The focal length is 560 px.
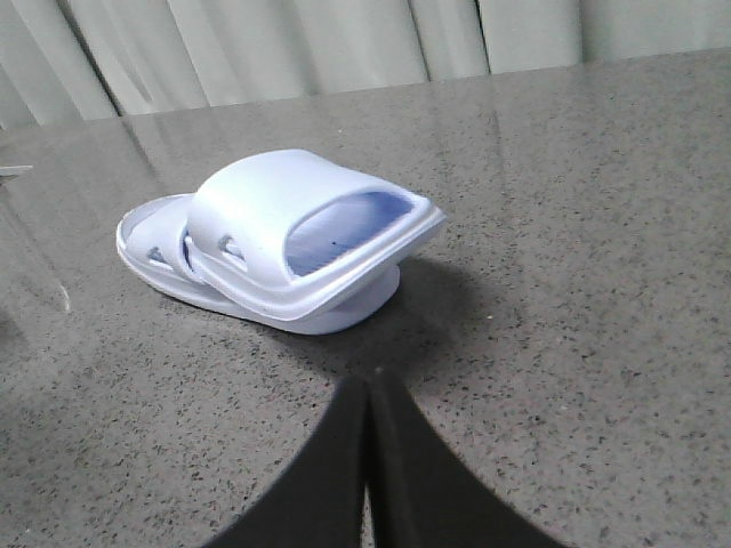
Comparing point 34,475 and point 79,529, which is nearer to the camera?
point 79,529

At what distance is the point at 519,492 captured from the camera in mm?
213

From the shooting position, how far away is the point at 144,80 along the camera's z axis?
34.89 inches

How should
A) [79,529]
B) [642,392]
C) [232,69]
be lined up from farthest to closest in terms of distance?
[232,69] → [79,529] → [642,392]

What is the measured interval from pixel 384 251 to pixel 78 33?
92.3cm

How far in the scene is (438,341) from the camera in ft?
0.960

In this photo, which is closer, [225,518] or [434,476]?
[434,476]

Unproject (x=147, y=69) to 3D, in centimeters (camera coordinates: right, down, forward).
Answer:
(-34.2, -29.7, 86.7)

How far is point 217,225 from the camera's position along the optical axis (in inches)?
11.15

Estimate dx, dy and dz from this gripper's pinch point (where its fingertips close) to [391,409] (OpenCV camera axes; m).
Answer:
(0.003, -0.007, -0.022)

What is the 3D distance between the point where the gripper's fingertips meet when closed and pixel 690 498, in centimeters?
14.2

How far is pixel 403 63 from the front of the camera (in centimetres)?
66.1

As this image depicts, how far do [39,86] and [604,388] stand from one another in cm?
116.3

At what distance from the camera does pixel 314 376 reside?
297mm

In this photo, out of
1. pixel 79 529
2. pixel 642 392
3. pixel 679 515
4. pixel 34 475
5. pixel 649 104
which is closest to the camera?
pixel 679 515

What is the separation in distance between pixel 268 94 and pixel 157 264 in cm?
46.0

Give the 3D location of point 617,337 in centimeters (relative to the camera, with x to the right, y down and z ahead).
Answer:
(11.5, 3.5, 26.1)

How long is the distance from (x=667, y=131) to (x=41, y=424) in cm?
45.2

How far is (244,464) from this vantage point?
0.861 feet

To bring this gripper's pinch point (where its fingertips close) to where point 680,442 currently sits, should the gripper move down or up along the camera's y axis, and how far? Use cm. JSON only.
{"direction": "down", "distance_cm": 3.6}

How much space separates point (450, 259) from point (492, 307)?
5.6 centimetres

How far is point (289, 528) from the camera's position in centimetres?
6.5

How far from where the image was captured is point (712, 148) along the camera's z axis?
36.8 centimetres

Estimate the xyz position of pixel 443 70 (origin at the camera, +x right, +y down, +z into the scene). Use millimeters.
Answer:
(85, -221, 646)

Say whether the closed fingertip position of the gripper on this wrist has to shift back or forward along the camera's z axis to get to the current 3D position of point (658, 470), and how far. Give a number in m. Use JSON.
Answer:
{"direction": "forward", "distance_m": 0.087}

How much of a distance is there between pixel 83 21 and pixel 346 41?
1.565 feet

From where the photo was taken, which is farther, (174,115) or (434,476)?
(174,115)
